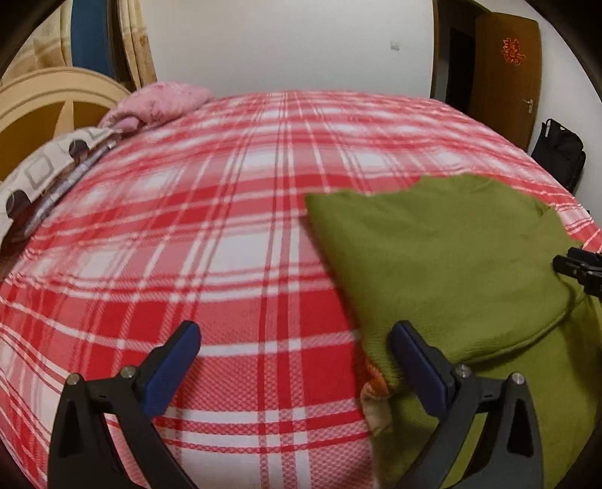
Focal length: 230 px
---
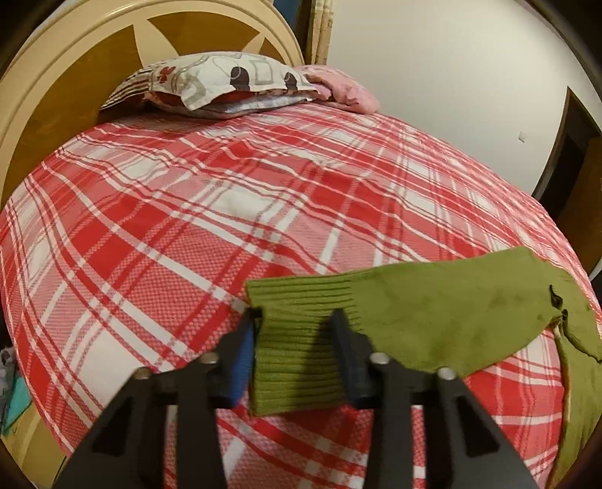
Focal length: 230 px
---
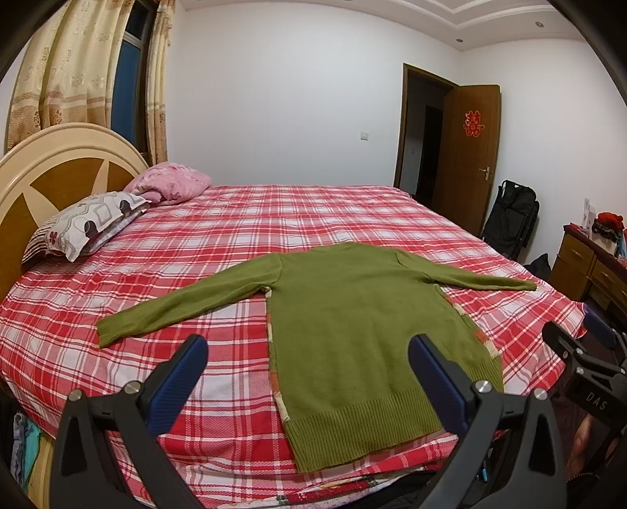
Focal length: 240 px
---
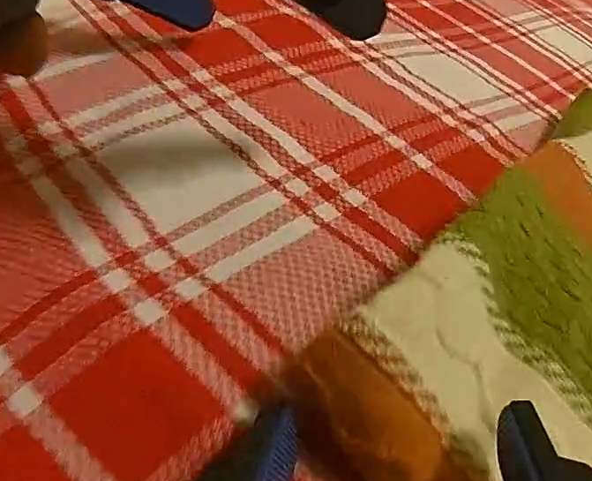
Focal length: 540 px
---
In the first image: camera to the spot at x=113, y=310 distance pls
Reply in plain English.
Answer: 14.3 centimeters, roughly.
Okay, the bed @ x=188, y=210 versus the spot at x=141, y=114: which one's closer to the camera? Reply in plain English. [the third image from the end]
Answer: the bed @ x=188, y=210
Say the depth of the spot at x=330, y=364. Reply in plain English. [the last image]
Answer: 12.6 centimeters from the camera.
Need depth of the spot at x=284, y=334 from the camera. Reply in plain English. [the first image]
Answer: It's about 13.2 centimeters away.
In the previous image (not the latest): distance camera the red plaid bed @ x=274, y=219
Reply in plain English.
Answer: The camera is 89.8 centimeters from the red plaid bed @ x=274, y=219.
